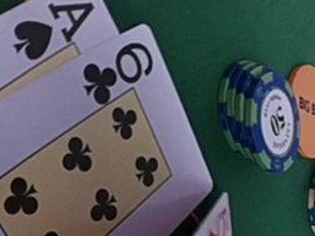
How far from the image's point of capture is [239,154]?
6.45 inches

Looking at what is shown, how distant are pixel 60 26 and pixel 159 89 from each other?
0.129ft

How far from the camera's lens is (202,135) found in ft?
0.487

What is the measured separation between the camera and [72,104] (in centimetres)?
11.1

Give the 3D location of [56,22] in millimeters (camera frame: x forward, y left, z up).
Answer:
(110, 27, 26)

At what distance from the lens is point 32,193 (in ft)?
0.330

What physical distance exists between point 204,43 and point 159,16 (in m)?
0.023

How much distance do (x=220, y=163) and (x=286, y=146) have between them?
31mm

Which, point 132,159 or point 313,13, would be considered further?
point 313,13

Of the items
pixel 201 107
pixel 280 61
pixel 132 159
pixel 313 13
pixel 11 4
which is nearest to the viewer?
pixel 11 4

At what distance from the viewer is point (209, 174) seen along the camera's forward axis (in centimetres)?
14.9

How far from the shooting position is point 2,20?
99 millimetres

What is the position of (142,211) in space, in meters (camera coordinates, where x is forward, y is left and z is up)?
(0.126, 0.005, -0.028)

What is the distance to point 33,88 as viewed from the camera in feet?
0.339

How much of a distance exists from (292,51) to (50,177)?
0.478 feet

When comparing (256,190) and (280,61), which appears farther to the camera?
(280,61)

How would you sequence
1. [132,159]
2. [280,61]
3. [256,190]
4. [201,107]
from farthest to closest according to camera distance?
[280,61]
[256,190]
[201,107]
[132,159]

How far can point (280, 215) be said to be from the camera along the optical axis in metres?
0.184

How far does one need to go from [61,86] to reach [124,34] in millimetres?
28

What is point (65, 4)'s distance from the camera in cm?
11.2

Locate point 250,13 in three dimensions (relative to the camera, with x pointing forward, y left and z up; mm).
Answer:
(179, -40, 47)

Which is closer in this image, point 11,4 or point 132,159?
point 11,4

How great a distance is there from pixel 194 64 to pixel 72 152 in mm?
59
